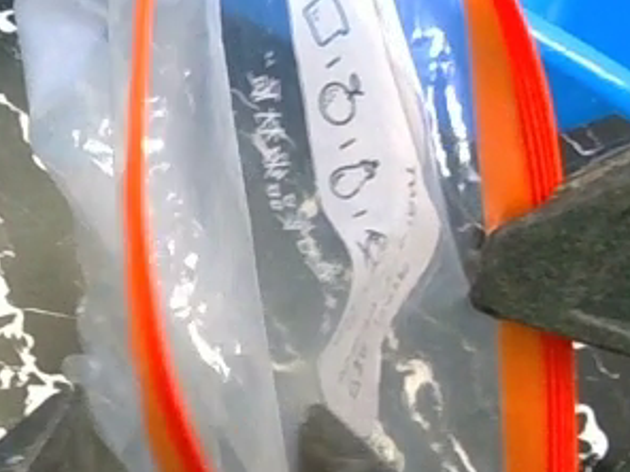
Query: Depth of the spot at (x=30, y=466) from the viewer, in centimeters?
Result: 10.6 cm from the camera.
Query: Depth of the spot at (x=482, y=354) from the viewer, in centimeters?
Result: 13.4 cm from the camera.
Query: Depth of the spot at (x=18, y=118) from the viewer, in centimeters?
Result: 42.0 cm from the camera.
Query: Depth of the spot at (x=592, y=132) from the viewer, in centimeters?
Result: 54.2 cm from the camera.
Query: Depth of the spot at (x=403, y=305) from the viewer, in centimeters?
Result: 13.4 cm from the camera.
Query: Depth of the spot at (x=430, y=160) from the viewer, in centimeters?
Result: 13.3 cm from the camera.
